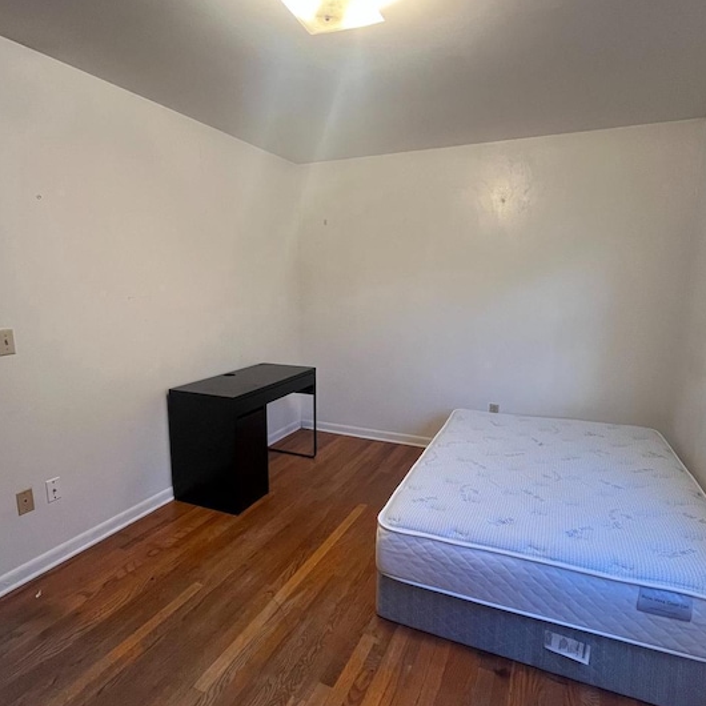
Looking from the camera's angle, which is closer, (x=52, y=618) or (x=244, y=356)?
(x=52, y=618)

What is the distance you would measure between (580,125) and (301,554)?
3.00m

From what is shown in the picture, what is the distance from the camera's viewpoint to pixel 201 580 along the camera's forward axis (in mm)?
2008

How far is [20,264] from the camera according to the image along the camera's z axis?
1.93 meters

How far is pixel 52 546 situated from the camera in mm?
2097

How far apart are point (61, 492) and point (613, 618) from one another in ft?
7.61

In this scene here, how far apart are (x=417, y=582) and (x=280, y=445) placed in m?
2.22

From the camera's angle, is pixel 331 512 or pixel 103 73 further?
pixel 331 512

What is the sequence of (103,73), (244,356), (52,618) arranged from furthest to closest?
(244,356), (103,73), (52,618)

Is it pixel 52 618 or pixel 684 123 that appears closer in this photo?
pixel 52 618

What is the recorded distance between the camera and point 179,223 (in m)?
2.70

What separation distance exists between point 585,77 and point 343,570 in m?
2.58

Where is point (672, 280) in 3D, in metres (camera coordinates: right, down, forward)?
(2.01, -0.45, 2.90)

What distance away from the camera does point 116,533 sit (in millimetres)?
2368

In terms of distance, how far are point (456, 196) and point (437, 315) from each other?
87 centimetres

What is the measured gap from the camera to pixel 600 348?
3105 mm

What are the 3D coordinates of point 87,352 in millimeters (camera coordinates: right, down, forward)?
(-1303, 0, 2220)

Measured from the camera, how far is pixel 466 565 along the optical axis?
156cm

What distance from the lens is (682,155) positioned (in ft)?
9.20

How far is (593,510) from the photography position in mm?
1778

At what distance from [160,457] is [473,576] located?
75.8 inches

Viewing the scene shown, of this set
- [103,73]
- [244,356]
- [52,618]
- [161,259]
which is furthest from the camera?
[244,356]

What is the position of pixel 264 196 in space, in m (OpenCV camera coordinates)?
(-0.67, -1.17, 3.45)
